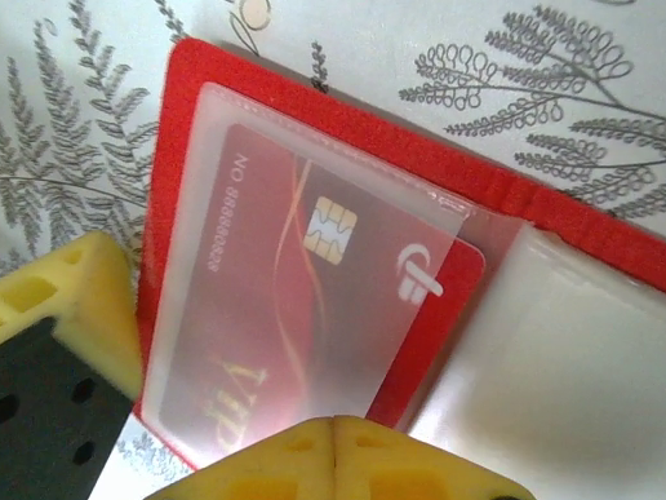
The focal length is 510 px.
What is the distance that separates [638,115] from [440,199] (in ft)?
0.099

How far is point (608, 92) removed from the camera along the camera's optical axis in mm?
72

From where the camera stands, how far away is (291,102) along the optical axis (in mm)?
95

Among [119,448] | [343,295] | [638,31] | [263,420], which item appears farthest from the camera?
[119,448]

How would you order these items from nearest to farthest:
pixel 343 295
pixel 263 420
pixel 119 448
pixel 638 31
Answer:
pixel 638 31 < pixel 343 295 < pixel 263 420 < pixel 119 448

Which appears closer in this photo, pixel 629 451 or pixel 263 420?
pixel 629 451

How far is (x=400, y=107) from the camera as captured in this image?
0.088 metres

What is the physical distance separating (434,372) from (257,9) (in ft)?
0.254

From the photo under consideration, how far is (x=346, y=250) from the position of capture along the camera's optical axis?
9.6 centimetres

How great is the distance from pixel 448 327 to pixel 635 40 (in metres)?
0.052

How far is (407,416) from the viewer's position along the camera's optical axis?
100mm

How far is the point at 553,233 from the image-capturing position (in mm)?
78

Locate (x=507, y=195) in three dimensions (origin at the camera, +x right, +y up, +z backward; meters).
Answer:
(0.028, 0.009, -0.080)

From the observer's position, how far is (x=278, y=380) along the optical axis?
0.374 feet

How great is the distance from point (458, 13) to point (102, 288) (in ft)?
0.315

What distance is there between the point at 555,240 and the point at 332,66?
5.0 cm

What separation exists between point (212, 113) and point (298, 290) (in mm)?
40

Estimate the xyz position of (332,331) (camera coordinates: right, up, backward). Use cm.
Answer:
(0.0, -1.6, -10.2)

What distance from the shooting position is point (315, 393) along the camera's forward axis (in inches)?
4.29

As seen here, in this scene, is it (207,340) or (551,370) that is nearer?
(551,370)

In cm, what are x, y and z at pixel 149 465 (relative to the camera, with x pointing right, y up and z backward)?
(-5.9, -6.9, -16.0)

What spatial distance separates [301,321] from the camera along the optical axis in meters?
0.106
